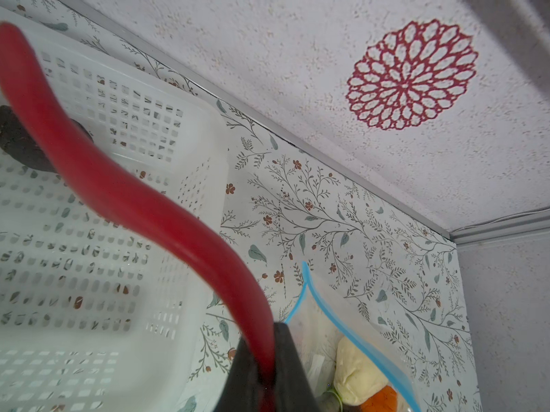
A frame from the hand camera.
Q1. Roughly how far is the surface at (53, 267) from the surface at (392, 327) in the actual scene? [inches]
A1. 19.5 in.

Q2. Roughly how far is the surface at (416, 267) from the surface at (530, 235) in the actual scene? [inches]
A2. 11.2 in.

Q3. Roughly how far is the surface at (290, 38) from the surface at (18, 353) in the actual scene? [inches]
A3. 18.0 in.

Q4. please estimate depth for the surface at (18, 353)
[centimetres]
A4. 19.1 cm.

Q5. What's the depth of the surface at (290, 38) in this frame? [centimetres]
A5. 34.3 cm.

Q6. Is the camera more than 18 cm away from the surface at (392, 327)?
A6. Yes.

